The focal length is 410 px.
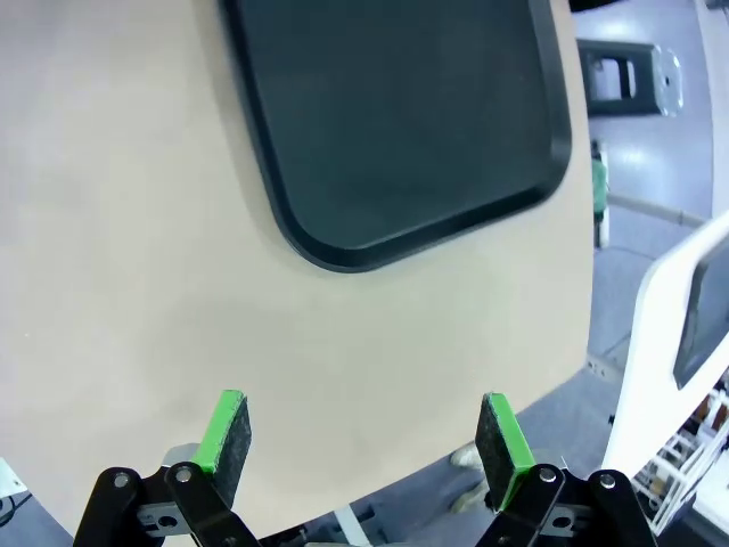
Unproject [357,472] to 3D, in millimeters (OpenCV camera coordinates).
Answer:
(-8, 179, 363)

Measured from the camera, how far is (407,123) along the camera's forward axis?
0.270 m

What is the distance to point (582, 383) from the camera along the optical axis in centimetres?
206.2

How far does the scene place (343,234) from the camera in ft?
0.911

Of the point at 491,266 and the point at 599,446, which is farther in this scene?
the point at 599,446

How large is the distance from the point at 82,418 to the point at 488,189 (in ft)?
1.182

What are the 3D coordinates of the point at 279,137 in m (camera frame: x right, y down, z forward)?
(-0.053, -0.090, 0.239)

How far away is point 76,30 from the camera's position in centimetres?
16.6

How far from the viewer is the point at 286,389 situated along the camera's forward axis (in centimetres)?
30.3

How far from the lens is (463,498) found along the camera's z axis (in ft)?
6.476

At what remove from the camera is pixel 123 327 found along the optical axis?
23.8cm

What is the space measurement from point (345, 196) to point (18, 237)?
0.724ft

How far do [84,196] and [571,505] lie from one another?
274 millimetres

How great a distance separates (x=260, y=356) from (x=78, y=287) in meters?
0.136

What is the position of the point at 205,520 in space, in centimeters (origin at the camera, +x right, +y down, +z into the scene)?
(-3.3, 4.9, 7.1)

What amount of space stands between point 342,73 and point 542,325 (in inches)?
12.41

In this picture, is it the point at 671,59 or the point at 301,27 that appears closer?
the point at 301,27

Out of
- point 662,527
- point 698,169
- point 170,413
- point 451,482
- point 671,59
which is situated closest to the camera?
point 170,413

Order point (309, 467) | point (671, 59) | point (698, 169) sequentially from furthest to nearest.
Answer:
point (698, 169), point (671, 59), point (309, 467)

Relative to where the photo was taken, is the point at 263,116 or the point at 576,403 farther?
the point at 576,403

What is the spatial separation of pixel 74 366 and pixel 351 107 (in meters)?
0.257

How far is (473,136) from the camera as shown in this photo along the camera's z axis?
293mm

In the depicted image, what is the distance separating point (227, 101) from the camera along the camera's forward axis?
22.2cm
